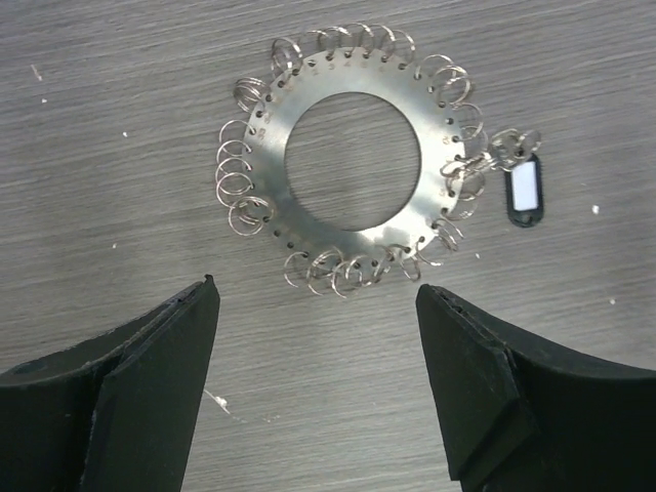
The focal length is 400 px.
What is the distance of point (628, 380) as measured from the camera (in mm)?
49

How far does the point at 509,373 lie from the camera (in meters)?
0.079

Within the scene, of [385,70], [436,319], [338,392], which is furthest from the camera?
[338,392]

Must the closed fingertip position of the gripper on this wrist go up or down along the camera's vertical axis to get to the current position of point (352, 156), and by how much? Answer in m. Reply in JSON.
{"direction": "up", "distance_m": 0.076}

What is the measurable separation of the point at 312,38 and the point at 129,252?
0.181 m

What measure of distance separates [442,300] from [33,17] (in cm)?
30.1

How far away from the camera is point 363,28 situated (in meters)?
0.247

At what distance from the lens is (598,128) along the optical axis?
25.1 cm

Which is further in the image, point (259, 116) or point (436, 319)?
point (259, 116)

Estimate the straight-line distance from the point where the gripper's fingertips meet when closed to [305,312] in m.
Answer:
0.120

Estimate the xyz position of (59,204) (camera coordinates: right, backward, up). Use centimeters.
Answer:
(-17.7, -26.2, 2.9)

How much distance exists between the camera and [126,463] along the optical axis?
78mm

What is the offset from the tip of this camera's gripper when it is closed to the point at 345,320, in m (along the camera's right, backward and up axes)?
(0.015, -0.117, -0.029)

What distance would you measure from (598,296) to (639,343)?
0.141 ft

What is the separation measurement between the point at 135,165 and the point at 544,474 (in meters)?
0.266

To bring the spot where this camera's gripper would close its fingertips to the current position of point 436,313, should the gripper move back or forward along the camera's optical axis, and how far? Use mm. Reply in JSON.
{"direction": "back", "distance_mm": 23}

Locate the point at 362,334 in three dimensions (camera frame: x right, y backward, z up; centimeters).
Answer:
(2.2, -26.7, -5.7)

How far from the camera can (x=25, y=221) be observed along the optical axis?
0.864 feet

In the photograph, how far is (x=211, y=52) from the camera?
251 mm

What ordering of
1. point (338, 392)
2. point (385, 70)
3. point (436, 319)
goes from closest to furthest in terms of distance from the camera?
point (436, 319), point (385, 70), point (338, 392)

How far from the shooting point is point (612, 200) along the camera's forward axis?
0.255 m

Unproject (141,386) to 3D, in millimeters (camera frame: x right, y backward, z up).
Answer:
(-40, -85, -29)

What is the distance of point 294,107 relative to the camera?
0.251m

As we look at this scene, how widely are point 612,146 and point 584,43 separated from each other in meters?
0.066

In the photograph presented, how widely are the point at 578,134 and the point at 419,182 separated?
0.105 m

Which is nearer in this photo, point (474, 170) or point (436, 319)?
point (436, 319)
